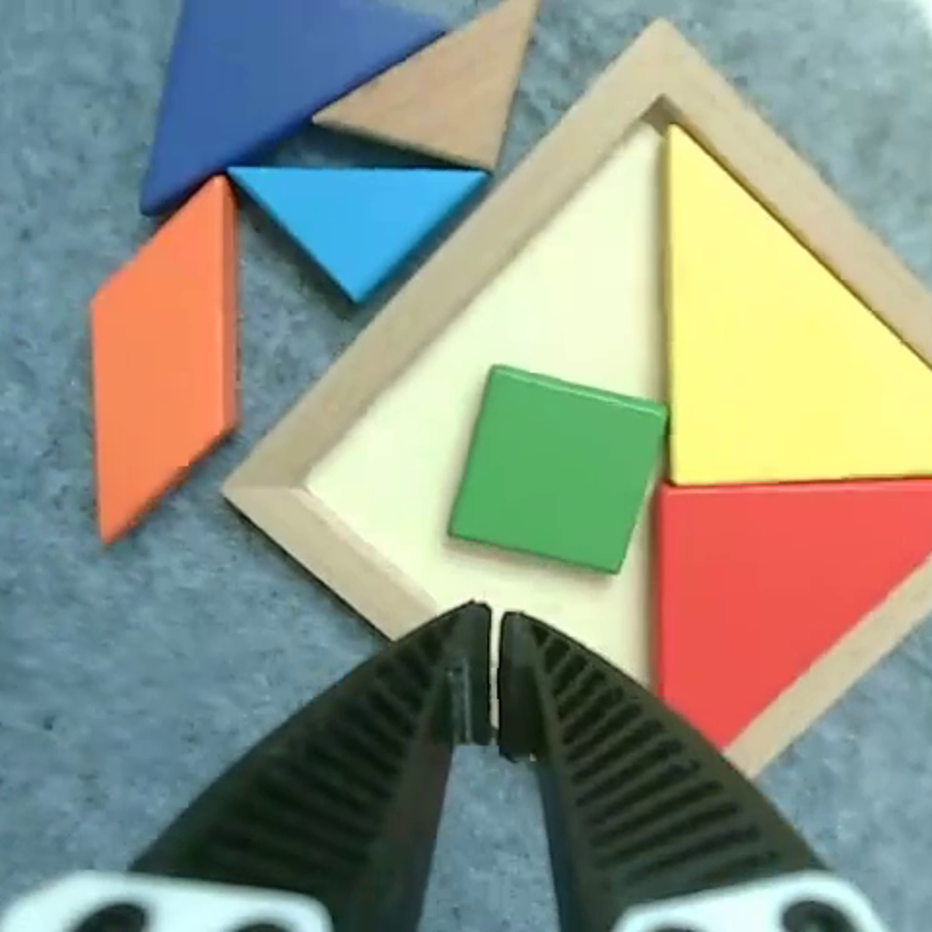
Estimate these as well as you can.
Is the wood-coloured triangle at (443,99) nearer to the camera than the grey carpeted bench at (66,680), or the other way round? wood-coloured triangle
I need the actual distance from the light blue triangle at (366,216) to the green square at (560,468), not the on-screen one. Answer in cm. 6.0
How far is the orange parallelogram at (164,379) from where the picture was taken in cm? 16.7
i need the depth for the large yellow triangle at (783,350)
Answer in cm. 16.5
